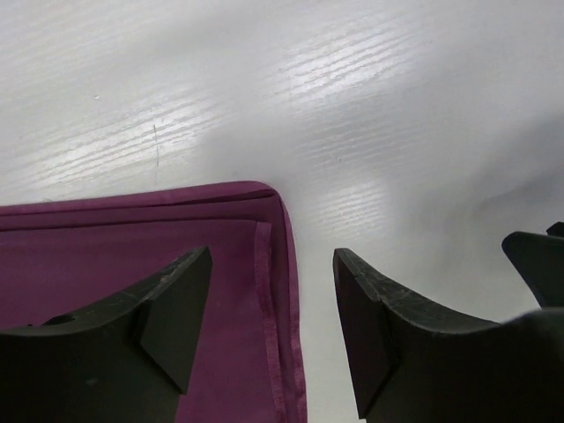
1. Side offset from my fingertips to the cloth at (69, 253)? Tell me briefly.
12.7 cm to the left or so.
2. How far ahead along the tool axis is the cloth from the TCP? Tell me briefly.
3.5 cm more.
